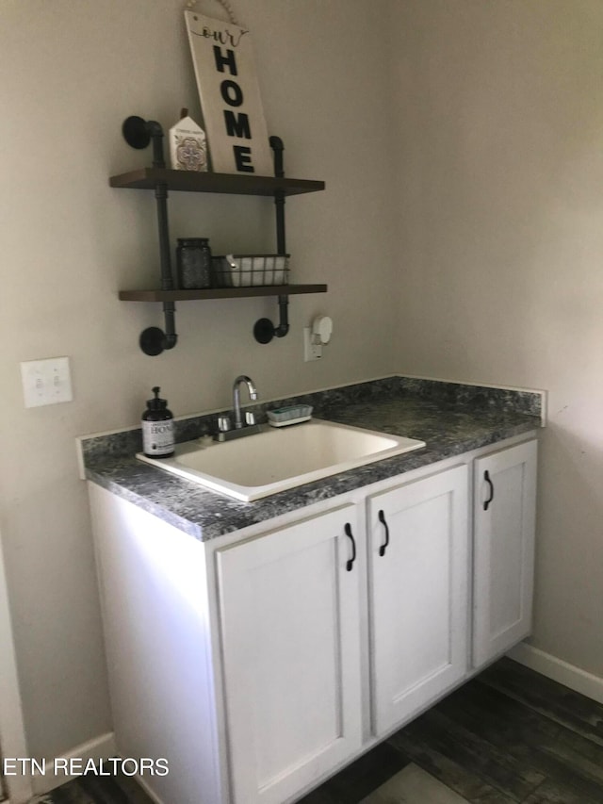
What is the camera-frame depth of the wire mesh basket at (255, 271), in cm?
183.4
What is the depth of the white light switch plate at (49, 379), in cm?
163.7
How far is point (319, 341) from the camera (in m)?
2.20
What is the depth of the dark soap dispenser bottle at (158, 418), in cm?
172.9
